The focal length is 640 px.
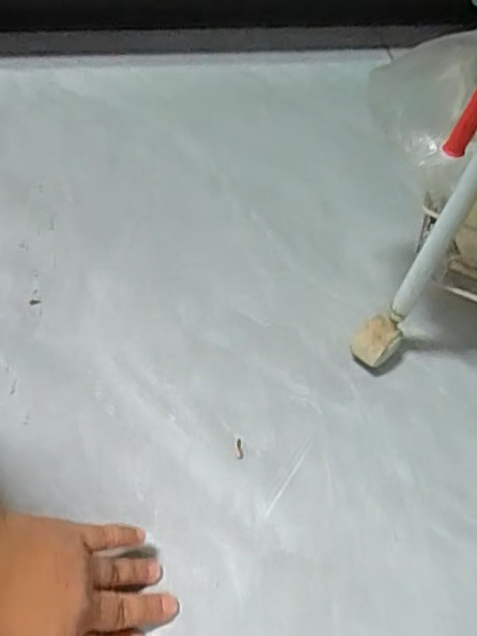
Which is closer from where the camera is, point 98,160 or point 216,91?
point 98,160

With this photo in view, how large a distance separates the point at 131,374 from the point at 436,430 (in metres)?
0.246

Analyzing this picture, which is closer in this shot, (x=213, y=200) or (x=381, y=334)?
(x=381, y=334)

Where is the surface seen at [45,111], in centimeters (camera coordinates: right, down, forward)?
(-21.0, -22.4, 67.1)

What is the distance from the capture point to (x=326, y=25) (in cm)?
84.9

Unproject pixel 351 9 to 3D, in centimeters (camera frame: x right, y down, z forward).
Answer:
(14.5, -39.9, 83.1)

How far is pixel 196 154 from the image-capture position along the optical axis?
649 mm

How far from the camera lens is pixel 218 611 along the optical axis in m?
0.428

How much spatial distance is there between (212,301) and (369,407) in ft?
0.522

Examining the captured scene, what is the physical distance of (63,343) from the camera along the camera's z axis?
52.3 cm

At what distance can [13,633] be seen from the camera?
0.316m

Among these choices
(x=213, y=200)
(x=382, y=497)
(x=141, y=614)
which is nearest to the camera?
(x=141, y=614)

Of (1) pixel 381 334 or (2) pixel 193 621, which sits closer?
(2) pixel 193 621

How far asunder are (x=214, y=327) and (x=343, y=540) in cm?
19.7

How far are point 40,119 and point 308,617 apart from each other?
535 millimetres

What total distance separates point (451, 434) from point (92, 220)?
364 millimetres

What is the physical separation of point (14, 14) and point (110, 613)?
0.649 m

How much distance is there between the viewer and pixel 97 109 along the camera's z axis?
686 mm

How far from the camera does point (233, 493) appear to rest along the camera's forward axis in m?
0.468

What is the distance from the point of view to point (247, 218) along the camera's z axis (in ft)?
2.048

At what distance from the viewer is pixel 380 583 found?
1.487 feet

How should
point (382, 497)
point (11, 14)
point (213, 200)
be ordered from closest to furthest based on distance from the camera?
1. point (382, 497)
2. point (213, 200)
3. point (11, 14)

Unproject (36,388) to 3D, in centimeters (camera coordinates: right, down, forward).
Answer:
(-16.1, 5.6, 49.6)
